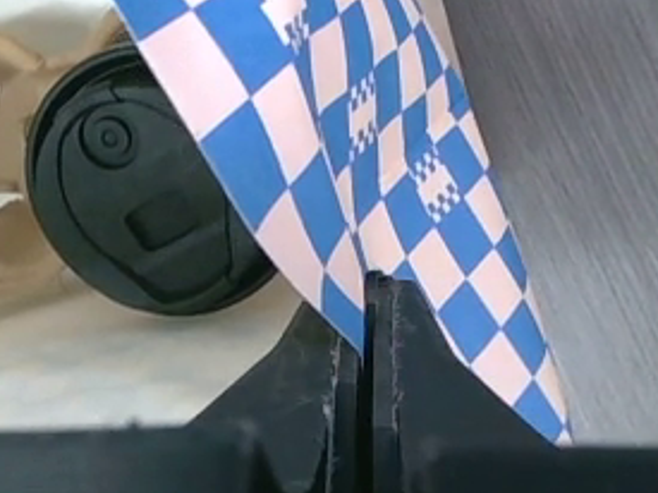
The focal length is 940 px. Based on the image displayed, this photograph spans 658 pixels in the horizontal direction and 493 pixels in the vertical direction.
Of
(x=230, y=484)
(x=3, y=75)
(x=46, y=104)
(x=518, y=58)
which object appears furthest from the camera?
(x=518, y=58)

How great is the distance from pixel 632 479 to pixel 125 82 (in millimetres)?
255

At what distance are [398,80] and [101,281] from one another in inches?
5.72

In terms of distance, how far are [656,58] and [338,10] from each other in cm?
24.1

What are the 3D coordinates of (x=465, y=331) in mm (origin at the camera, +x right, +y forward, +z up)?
(27, 183, -16)

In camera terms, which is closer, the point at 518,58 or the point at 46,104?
the point at 46,104

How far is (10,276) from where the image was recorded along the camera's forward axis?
346 mm

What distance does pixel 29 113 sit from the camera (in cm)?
33.4

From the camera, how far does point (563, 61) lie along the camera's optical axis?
36.1 cm

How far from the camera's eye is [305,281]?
0.375 feet

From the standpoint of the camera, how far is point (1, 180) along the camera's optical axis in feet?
1.145

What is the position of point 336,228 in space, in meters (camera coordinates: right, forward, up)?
(0.001, 0.125, 0.003)

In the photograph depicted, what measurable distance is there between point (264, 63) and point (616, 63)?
0.888 ft

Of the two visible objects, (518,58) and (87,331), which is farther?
(518,58)

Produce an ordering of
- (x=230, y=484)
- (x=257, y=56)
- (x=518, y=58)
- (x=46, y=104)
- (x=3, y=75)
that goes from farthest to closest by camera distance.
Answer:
(x=518, y=58)
(x=3, y=75)
(x=46, y=104)
(x=257, y=56)
(x=230, y=484)

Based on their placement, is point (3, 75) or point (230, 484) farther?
point (3, 75)

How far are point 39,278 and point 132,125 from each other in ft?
0.326

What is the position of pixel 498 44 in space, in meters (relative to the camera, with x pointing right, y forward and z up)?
(0.068, 0.365, 0.080)

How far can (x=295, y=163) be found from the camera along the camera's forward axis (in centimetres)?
11.9

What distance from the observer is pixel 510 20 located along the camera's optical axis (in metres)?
0.362

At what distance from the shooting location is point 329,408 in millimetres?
91

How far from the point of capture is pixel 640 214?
367 millimetres

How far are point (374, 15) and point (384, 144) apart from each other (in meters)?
0.024
